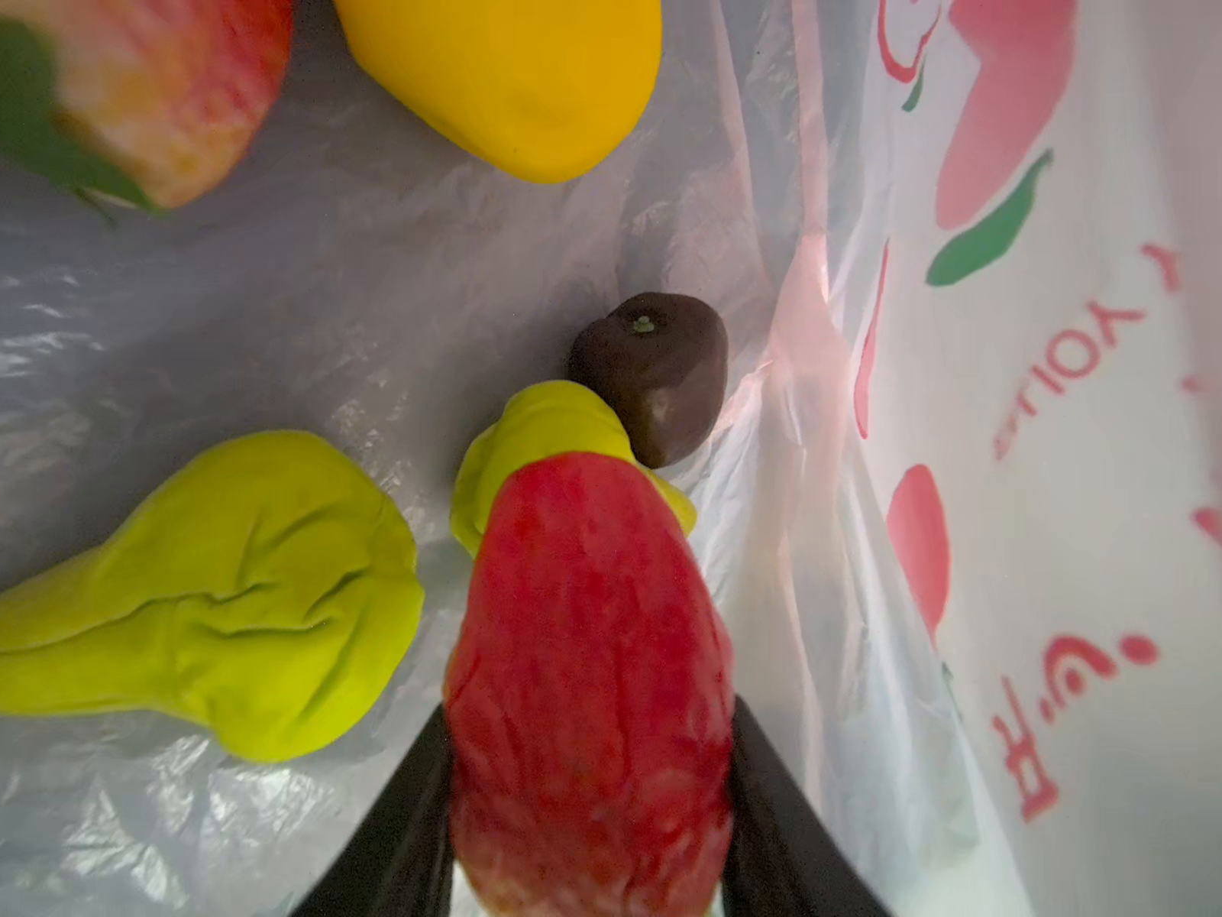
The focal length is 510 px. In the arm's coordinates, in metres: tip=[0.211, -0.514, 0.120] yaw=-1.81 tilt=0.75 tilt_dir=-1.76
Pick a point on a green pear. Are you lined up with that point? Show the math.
Green pear: at (212, 588)
Where the gripper would land, going straight down: (435, 589)
Offset right in the image ~ -0.042 m
Offset up in the image ~ 0.022 m
Image right, in the arm's axes = (cos(yaw), sin(yaw)) = (cos(-1.81), sin(-1.81)) = (-0.237, -0.972)
Image up, in the arm's axes = (-sin(yaw), cos(yaw)) = (0.972, -0.237)
Move = offset right * image right + offset up * image up = -0.042 * (-0.237, -0.972) + 0.022 * (0.972, -0.237) = (0.031, 0.036) m
New position = tip + move = (0.211, -0.514) + (0.031, 0.036) = (0.242, -0.478) m
Length of the move = sqrt(0.031**2 + 0.036**2) = 0.048 m
Lined up (within 0.02 m)? 0.048 >= 0.02, so no
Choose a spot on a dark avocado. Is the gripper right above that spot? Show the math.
Dark avocado: at (656, 374)
Where the gripper would land, going straight down: (435, 589)
Offset right in the image ~ 0.083 m
Offset up in the image ~ 0.036 m
Image right, in the arm's axes = (cos(yaw), sin(yaw)) = (cos(-1.81), sin(-1.81)) = (-0.237, -0.972)
Image up, in the arm's axes = (-sin(yaw), cos(yaw)) = (0.972, -0.237)
Move = offset right * image right + offset up * image up = 0.083 * (-0.237, -0.972) + 0.036 * (0.972, -0.237) = (0.015, -0.089) m
New position = tip + move = (0.211, -0.514) + (0.015, -0.089) = (0.226, -0.603) m
Length of the move = sqrt(0.015**2 + (-0.089)**2) = 0.090 m
Lined up (within 0.02 m)? 0.090 >= 0.02, so no
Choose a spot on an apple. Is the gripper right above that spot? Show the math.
Apple: at (171, 95)
Where the gripper would land, going straight down: (435, 589)
Offset right in the image ~ -0.027 m
Offset up in the image ~ 0.098 m
Image right, in the arm's axes = (cos(yaw), sin(yaw)) = (cos(-1.81), sin(-1.81)) = (-0.237, -0.972)
Image up, in the arm's axes = (-sin(yaw), cos(yaw)) = (0.972, -0.237)
Move = offset right * image right + offset up * image up = -0.027 * (-0.237, -0.972) + 0.098 * (0.972, -0.237) = (0.102, 0.003) m
New position = tip + move = (0.211, -0.514) + (0.102, 0.003) = (0.313, -0.511) m
Length of the move = sqrt(0.102**2 + 0.003**2) = 0.102 m
Lined up (within 0.02 m)? 0.102 >= 0.02, so no
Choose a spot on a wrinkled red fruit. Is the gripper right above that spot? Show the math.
Wrinkled red fruit: at (588, 618)
Where the gripper would land, going straight down: (435, 589)
Offset right in the image ~ -0.002 m
Offset up in the image ~ 0.031 m (measured in the arm's xy plane; from this camera angle, the point appears below the landing spot)
Image right, in the arm's axes = (cos(yaw), sin(yaw)) = (cos(-1.81), sin(-1.81)) = (-0.237, -0.972)
Image up, in the arm's axes = (-sin(yaw), cos(yaw)) = (0.972, -0.237)
Move = offset right * image right + offset up * image up = -0.002 * (-0.237, -0.972) + 0.031 * (0.972, -0.237) = (0.031, -0.005) m
New position = tip + move = (0.211, -0.514) + (0.031, -0.005) = (0.242, -0.519) m
Length of the move = sqrt(0.031**2 + (-0.005)**2) = 0.031 m
Lined up (within 0.02 m)? 0.031 >= 0.02, so no
